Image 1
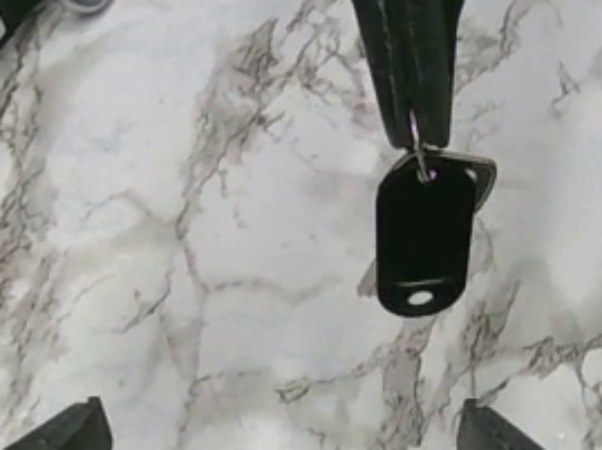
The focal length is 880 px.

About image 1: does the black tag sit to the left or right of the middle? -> right
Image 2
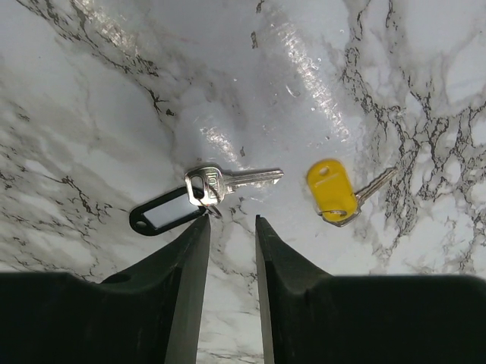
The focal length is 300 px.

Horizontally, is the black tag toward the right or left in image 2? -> left
